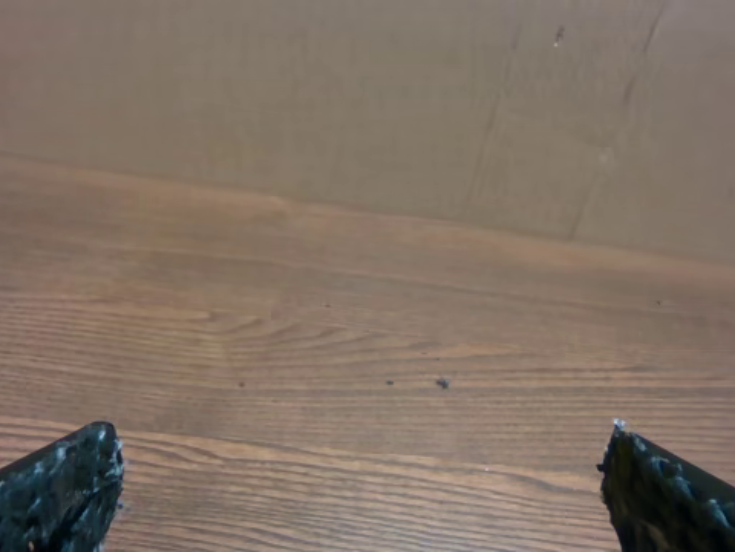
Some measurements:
Between the surface at x=32, y=400 and the surface at x=620, y=302, the distance is 52.1 centimeters.
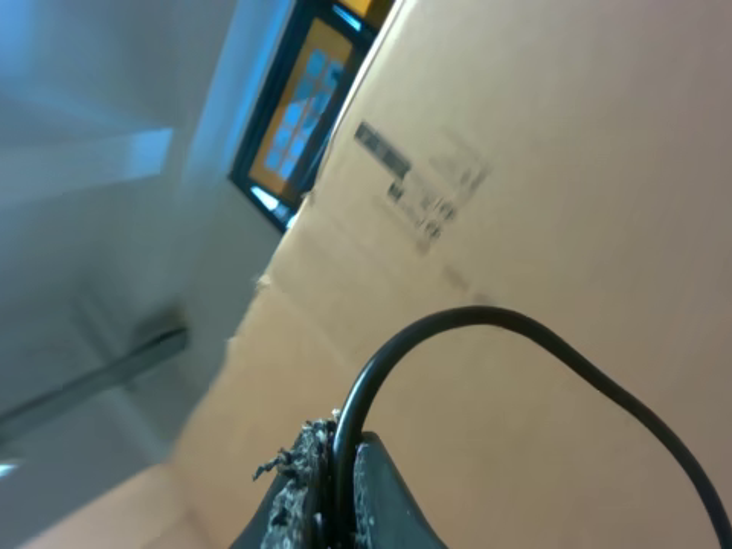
Between the surface at x=195, y=285 and the surface at x=722, y=401, the distance is 409.3 centimeters.
